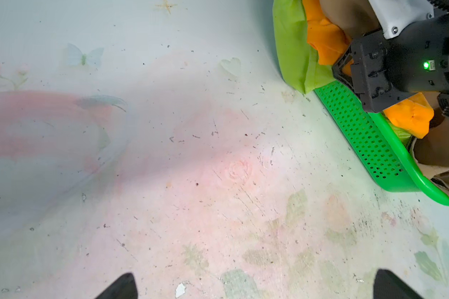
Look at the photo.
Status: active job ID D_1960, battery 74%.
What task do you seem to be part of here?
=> Handling cloth items with a container
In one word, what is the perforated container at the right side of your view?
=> Basket
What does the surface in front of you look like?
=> It is a pale, worn surface with a faded leaf and flower pattern and small dark specks.
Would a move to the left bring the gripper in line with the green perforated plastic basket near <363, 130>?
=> no
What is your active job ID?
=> D_1960
